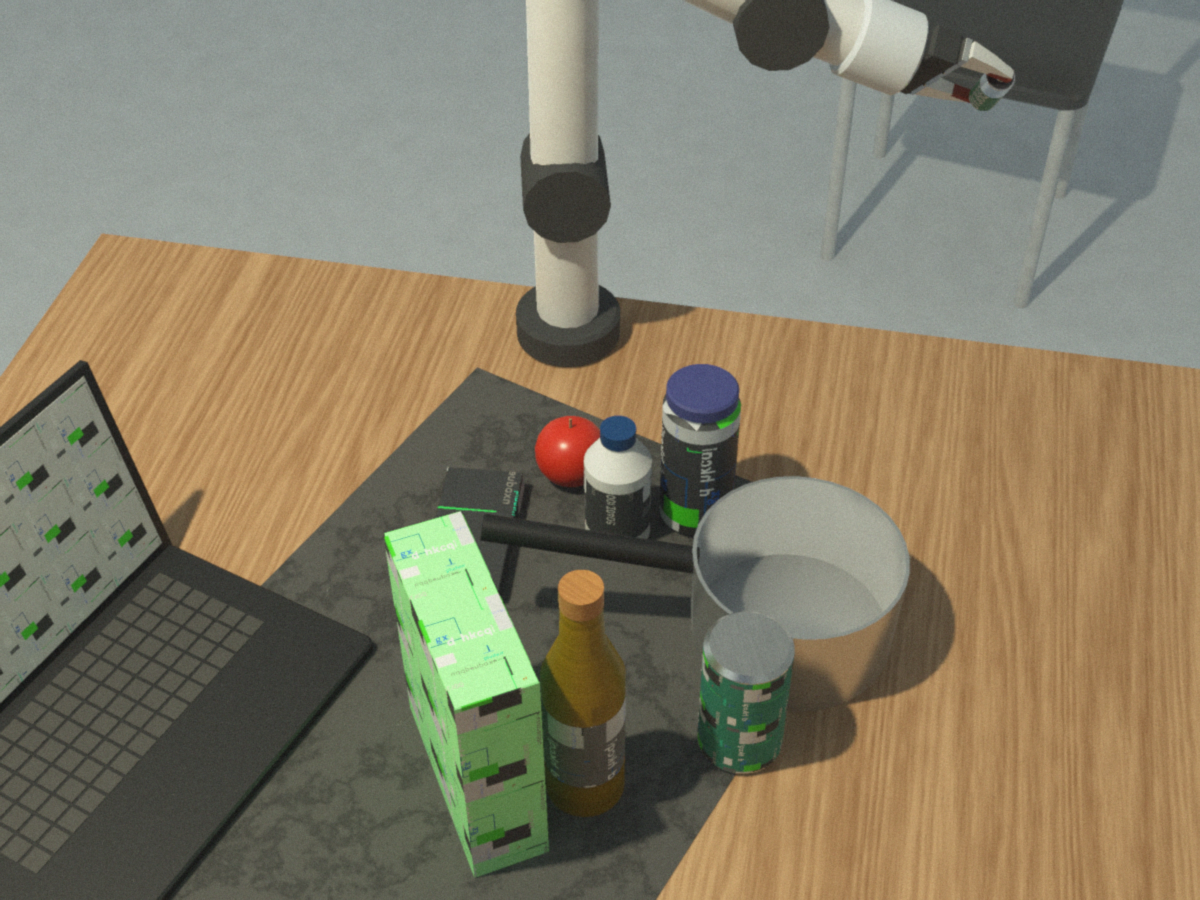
Input: What's the distance to the spot at pixel <89, 443> from the camera position? I need it in m. Just the number.
Output: 1.23
Input: What's the distance to the can at pixel <744, 691> from the camera position? I need it in m. Just the number.
Output: 1.10
Input: how far away is the jar at pixel <698, 443> from the camera in this shot
I need it in m. Just the number.
Output: 1.26
